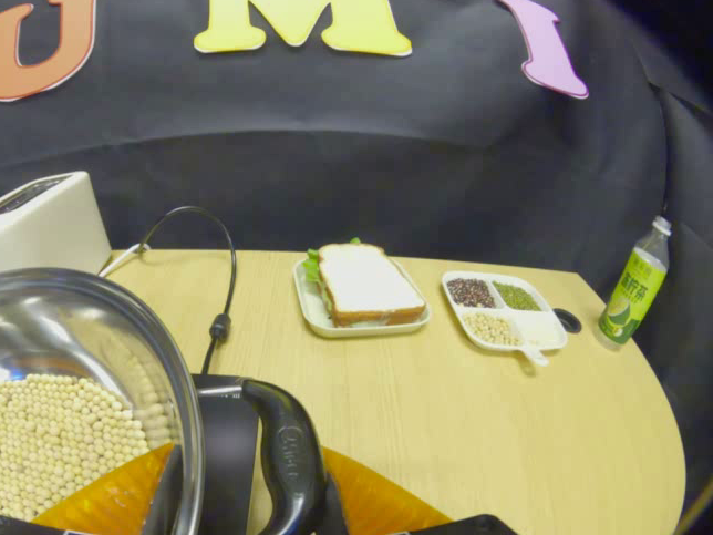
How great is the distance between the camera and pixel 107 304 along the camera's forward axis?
0.527 feet

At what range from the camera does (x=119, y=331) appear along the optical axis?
16.0 cm

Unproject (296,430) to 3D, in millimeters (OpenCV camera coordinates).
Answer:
(-18, 64, 111)

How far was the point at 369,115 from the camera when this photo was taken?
56.8 cm

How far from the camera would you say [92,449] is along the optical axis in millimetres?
129

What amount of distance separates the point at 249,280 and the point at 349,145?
0.322m

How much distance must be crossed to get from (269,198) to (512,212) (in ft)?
1.593

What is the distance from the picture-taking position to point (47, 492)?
0.093 m

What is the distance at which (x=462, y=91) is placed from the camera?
22.13 inches

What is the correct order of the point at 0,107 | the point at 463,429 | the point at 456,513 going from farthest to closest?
the point at 0,107
the point at 463,429
the point at 456,513

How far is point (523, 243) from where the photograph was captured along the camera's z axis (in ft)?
2.383

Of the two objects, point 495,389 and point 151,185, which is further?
point 151,185

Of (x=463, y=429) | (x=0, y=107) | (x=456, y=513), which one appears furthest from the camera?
(x=0, y=107)

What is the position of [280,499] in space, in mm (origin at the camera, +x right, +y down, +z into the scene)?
(-17, 80, 86)

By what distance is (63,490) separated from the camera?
10.0 centimetres

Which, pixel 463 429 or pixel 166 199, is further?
pixel 166 199

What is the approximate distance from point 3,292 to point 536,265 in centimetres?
90.0

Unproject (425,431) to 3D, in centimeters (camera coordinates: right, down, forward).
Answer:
(7.1, 15.6, 28.2)

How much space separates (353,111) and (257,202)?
25.3 centimetres

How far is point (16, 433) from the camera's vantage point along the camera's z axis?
0.375 ft

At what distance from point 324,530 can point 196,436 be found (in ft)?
0.185

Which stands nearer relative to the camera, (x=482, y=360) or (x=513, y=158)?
(x=482, y=360)

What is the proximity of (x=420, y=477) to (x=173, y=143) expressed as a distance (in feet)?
2.069
